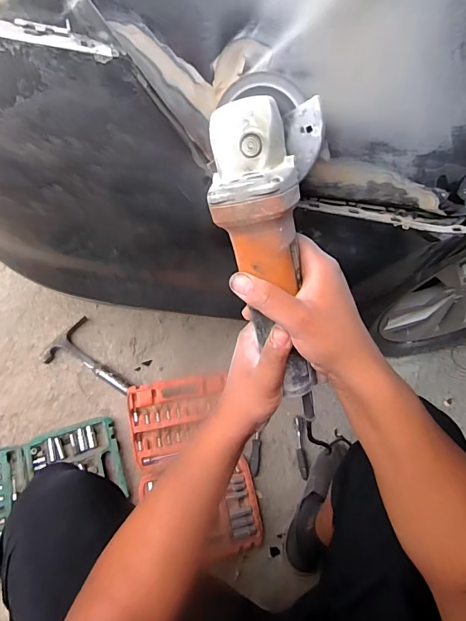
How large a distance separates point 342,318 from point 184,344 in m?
0.737

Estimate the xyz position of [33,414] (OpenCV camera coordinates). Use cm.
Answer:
(-47.0, 24.6, 91.3)

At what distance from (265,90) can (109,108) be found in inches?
5.68

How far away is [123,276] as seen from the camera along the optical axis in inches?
24.06

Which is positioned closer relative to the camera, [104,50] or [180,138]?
[104,50]

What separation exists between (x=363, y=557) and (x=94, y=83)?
59.2 centimetres

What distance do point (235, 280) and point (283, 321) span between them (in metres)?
0.054

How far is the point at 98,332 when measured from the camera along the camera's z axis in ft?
3.382

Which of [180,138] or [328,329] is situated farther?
[180,138]

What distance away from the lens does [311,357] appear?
1.102ft

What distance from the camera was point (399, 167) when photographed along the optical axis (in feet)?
1.434

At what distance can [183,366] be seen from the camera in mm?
1007

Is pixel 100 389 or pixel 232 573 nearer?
pixel 232 573

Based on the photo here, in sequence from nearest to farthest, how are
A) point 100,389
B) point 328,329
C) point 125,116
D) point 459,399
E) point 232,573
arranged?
point 328,329 → point 125,116 → point 232,573 → point 100,389 → point 459,399

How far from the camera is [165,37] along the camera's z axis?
1.050 ft

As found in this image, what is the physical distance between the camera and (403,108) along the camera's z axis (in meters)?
0.384

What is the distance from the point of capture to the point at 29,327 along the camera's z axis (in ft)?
3.331

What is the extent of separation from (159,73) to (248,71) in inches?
3.07

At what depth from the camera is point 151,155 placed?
1.303 feet

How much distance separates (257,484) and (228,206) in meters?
0.768

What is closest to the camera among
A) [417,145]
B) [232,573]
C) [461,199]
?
[417,145]

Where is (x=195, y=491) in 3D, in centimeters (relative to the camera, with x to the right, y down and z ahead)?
(-3.6, 17.5, 37.3)

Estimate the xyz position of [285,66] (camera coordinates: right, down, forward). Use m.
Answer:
(0.047, -0.216, 0.342)
